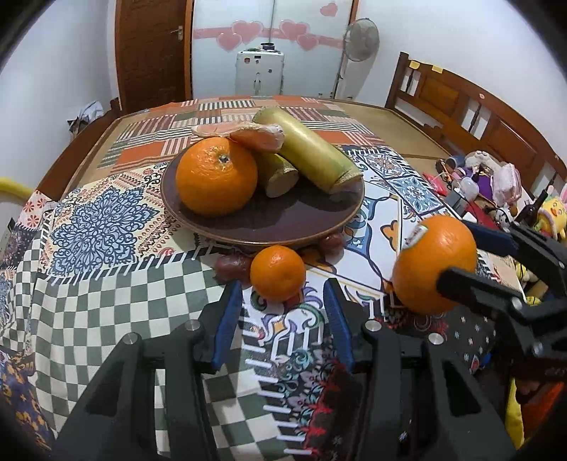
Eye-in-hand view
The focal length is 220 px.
Determine whether the small orange at (276, 269) is wider than 0.021 m.
A. No
B. Yes
B
Need the farther of the small orange at (276, 269) and the brown fruit plate at (300, 216) from the camera.
A. the small orange
B. the brown fruit plate
B
Estimate depth: the patterned patchwork cloth at (109, 265).
A. 0.047 m
B. 0.067 m
C. 0.137 m
D. 0.096 m
C
